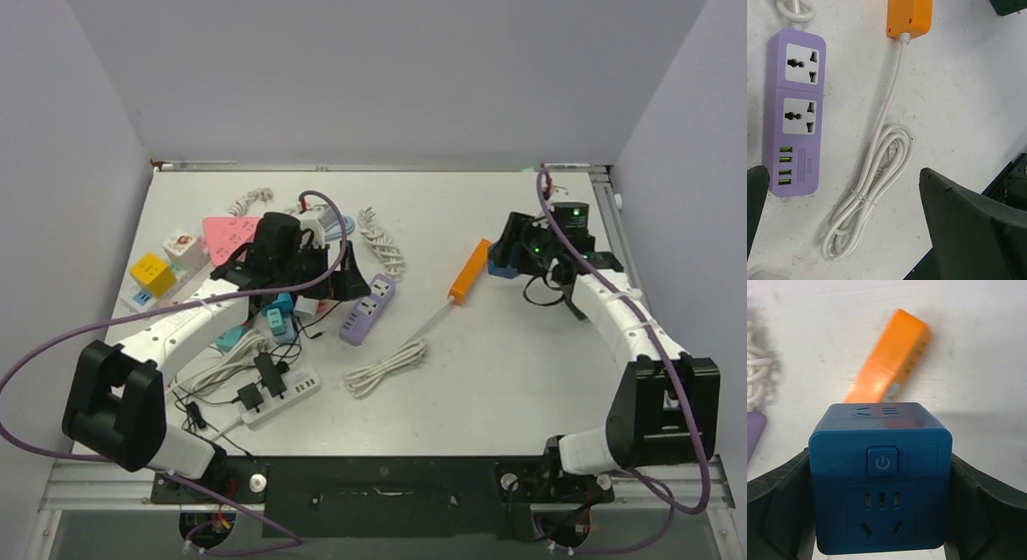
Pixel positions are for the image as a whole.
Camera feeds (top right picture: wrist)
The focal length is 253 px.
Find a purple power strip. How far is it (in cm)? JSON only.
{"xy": [795, 111], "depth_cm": 24.0}
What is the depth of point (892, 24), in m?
0.324
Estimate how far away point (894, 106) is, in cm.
34.9
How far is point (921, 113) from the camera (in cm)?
37.6
